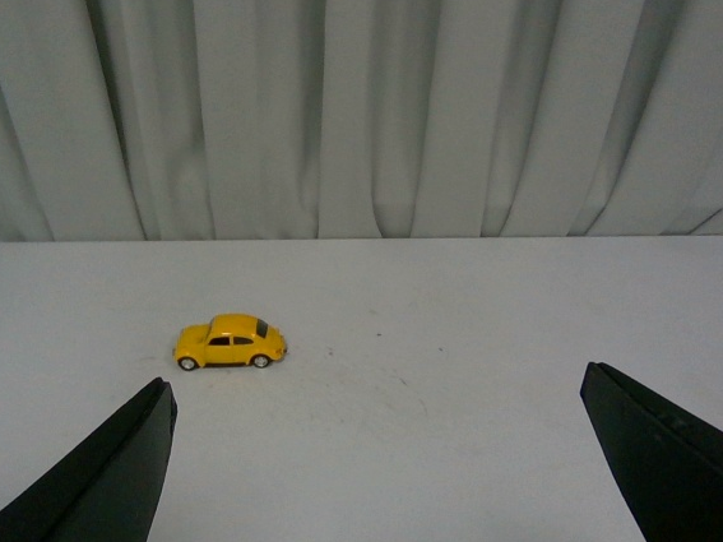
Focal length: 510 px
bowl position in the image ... not found
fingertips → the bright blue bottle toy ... bright blue bottle toy not visible
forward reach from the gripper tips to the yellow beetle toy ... 29.2 centimetres
